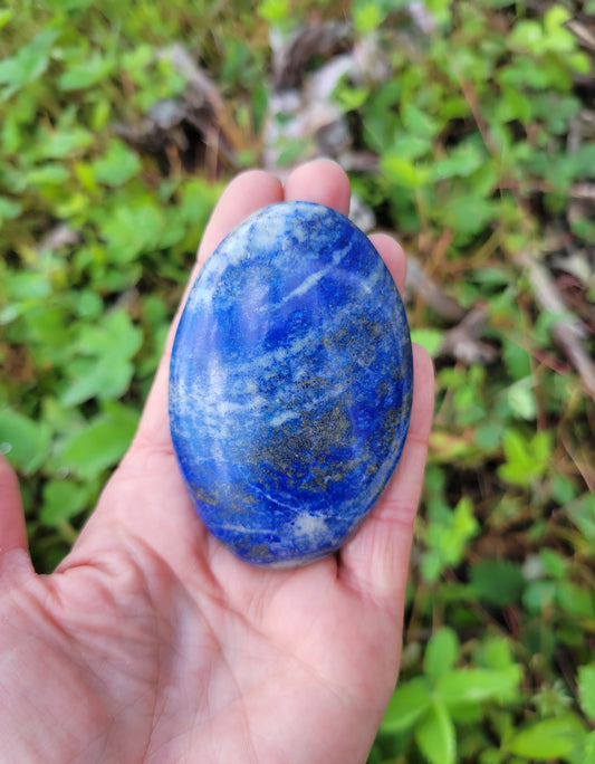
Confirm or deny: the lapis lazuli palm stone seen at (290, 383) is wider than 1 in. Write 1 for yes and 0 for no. 1
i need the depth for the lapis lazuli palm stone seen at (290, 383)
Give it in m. ~0.215 m.
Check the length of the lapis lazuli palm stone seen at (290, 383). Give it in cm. ~8.7 cm.
